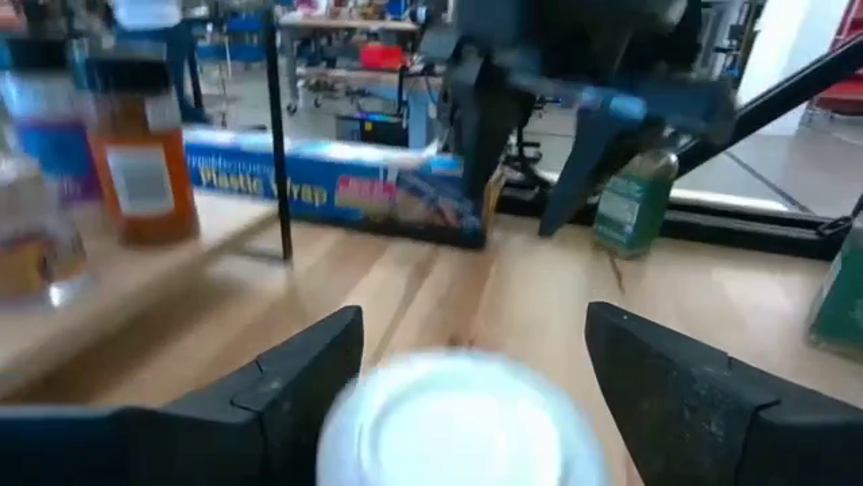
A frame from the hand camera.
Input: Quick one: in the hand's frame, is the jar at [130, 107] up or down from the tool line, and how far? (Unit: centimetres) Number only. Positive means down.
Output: -4.7
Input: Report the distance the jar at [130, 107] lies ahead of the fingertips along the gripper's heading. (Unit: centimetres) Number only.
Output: 13.1
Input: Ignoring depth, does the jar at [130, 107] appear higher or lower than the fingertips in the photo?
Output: higher
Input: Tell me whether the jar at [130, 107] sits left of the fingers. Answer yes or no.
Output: yes
